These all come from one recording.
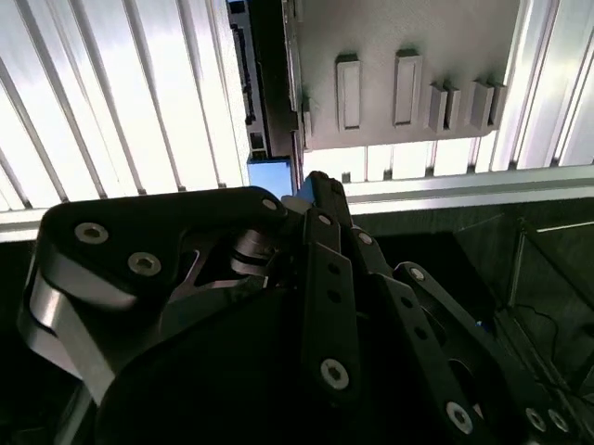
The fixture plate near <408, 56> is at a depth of 27.9 centimeters.
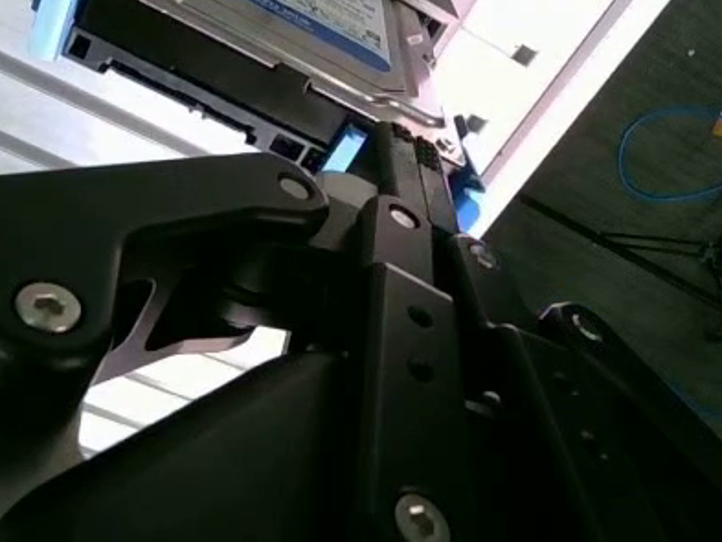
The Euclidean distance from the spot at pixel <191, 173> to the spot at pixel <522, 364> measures 5.3 centimeters.
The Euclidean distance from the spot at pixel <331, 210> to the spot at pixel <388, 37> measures 12.0 centimeters.
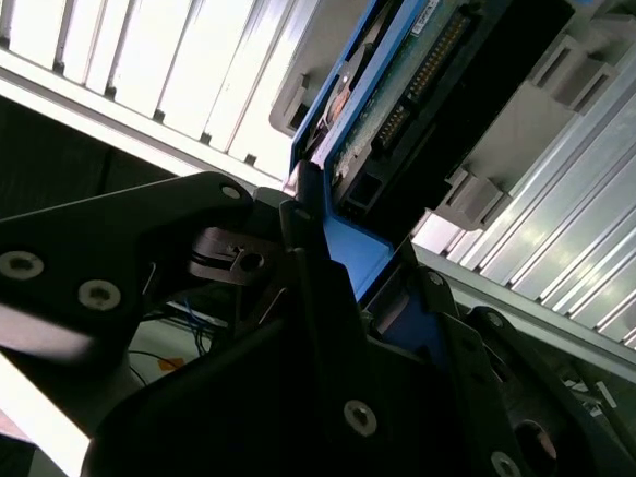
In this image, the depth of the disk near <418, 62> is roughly 11.9 centimeters.
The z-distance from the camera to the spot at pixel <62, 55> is 32.1 centimeters.
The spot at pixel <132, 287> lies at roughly 7.3 centimeters from the camera.
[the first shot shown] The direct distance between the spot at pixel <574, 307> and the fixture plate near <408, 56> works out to 168.4 centimeters.
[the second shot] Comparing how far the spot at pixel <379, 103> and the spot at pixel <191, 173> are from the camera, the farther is the spot at pixel <379, 103>.
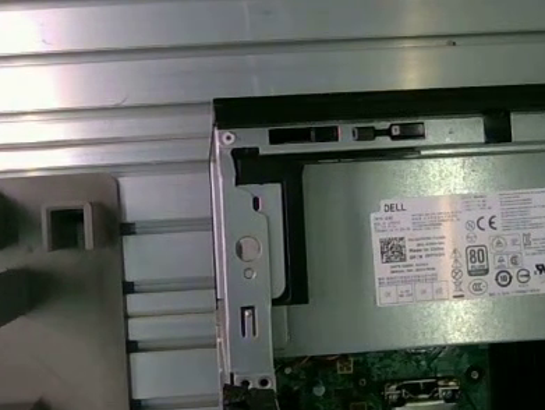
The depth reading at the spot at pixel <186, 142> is 37.4 centimeters.
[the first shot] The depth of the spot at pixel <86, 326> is 7.0 centimeters.
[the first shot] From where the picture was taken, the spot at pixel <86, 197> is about 36.4 centimeters away.
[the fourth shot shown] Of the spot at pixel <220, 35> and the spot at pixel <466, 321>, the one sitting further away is the spot at pixel <220, 35>.
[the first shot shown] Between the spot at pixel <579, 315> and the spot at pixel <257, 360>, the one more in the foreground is the spot at pixel <257, 360>.
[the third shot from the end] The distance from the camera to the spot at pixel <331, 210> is 12.6 centimeters.
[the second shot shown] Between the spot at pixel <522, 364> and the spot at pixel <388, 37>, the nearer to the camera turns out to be the spot at pixel <522, 364>.
